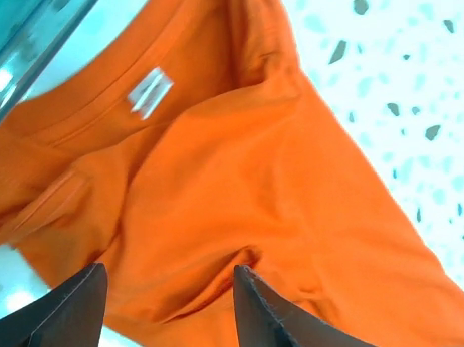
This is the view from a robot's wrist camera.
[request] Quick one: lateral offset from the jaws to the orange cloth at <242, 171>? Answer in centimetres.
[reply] right by 4.4 centimetres
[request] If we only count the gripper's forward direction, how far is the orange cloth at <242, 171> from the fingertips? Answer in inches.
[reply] roughly 4.4 inches
